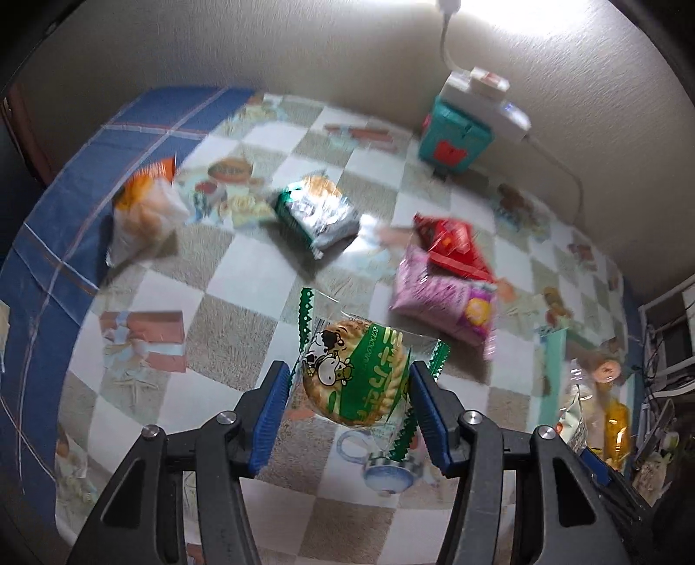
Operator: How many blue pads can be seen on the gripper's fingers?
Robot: Two
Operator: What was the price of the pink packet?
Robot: I can't tell the price of the pink packet from a photo.
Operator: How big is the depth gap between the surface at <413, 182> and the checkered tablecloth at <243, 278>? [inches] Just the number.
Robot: 3.6
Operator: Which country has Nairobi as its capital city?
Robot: Kenya
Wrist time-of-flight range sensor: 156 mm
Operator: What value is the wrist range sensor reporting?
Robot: 156 mm
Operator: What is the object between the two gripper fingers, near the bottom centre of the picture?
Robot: It is a round biscuit or cracker in a clear and green wrapper.
